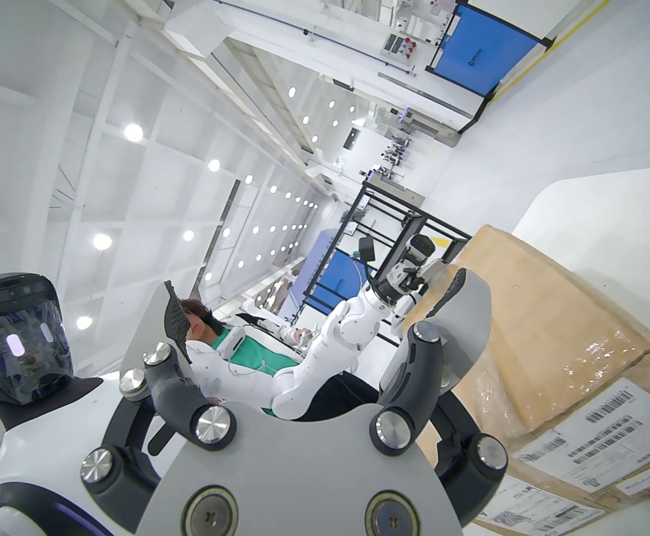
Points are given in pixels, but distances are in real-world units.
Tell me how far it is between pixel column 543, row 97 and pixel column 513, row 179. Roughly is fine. Roughly 0.9 m
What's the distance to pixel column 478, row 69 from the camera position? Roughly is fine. Roughly 3.0 m
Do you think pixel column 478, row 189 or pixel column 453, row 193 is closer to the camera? Pixel column 478, row 189
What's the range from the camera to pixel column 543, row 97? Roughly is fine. Roughly 1.9 m
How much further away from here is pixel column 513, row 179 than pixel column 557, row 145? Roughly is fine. Roughly 0.4 m
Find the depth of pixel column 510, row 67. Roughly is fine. Roughly 2.6 m
